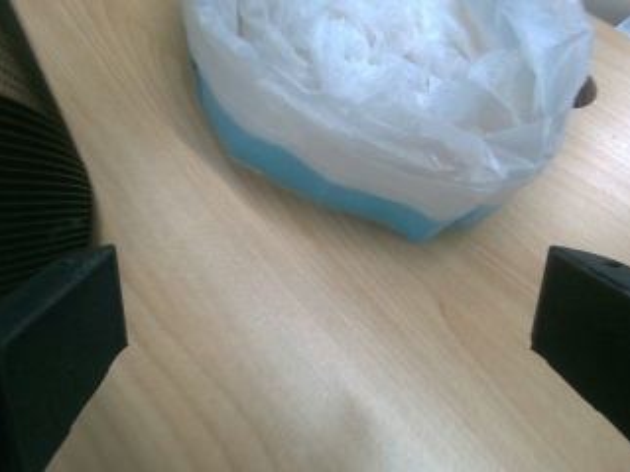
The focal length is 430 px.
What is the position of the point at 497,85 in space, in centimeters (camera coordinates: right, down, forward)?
(8.9, -7.4, 21.5)

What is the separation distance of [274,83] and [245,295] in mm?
92

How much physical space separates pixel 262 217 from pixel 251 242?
0.051 feet

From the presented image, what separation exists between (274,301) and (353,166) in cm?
6.9

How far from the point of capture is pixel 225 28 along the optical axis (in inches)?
6.99

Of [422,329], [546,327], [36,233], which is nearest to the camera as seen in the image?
[546,327]

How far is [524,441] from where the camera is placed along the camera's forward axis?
176mm

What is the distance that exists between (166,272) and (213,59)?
99 millimetres

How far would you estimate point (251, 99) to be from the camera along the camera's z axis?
0.185 metres

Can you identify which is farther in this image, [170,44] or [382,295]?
[170,44]

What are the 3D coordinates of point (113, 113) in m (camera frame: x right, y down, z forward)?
(-0.115, -0.070, 0.235)

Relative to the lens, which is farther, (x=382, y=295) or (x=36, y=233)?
(x=382, y=295)

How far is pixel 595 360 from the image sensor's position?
0.263 feet

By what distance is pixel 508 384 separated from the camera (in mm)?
186

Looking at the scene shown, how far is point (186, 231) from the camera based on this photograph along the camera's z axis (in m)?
0.204

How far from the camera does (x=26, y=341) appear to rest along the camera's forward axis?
0.058 metres

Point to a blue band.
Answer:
[321,187]

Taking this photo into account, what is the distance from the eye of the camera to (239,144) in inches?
8.56
